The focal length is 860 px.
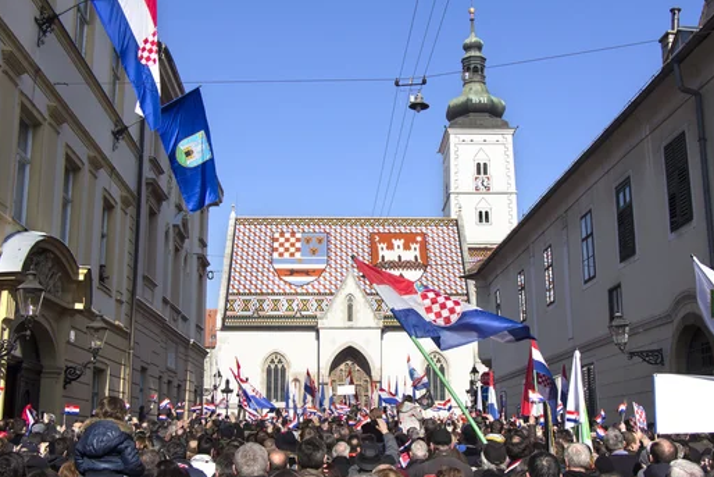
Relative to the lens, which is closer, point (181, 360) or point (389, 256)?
point (181, 360)

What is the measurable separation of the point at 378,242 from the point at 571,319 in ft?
127

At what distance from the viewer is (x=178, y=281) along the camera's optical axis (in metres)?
29.2

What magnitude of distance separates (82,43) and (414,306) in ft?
31.6

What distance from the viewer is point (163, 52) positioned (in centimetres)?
2334

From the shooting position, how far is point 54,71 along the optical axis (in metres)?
15.0

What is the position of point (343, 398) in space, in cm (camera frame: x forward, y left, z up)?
(5397, 83, -1007)

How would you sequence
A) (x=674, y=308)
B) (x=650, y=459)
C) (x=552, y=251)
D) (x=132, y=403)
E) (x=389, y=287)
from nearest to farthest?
(x=650, y=459) < (x=389, y=287) < (x=674, y=308) < (x=132, y=403) < (x=552, y=251)

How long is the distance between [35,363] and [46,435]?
5.92 m

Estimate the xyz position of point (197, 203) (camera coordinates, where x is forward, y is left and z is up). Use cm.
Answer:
(1435, 265, 58)

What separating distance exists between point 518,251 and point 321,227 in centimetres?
3282

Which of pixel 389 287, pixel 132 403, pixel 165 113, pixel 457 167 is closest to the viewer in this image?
pixel 389 287

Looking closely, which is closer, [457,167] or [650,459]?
[650,459]

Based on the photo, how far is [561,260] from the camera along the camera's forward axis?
26764mm

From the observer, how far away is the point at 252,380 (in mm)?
57487

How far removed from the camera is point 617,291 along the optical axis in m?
21.8

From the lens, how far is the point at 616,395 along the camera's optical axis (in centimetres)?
2163

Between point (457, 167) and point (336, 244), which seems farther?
point (457, 167)

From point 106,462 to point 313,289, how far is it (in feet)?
184

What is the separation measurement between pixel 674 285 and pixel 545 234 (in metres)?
10.8

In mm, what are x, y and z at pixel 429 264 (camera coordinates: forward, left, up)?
(62693, -5331, -1932)

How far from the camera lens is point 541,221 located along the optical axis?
2932 centimetres

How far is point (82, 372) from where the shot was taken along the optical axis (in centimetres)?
1623
